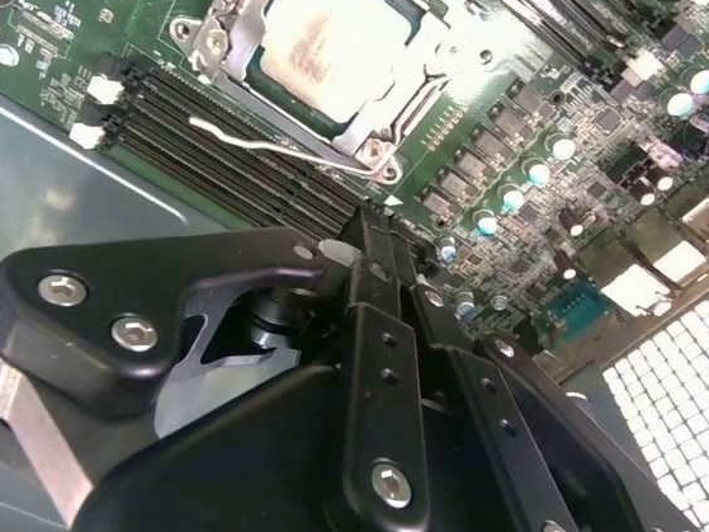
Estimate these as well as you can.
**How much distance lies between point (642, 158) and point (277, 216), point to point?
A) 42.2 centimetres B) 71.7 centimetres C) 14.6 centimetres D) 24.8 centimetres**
C

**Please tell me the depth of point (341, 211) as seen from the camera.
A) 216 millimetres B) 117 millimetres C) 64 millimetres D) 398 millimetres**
A

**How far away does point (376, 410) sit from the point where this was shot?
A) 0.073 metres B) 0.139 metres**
A

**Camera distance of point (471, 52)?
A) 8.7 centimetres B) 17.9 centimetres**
B

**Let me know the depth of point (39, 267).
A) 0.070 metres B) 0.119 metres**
A

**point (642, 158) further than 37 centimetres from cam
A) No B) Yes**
A

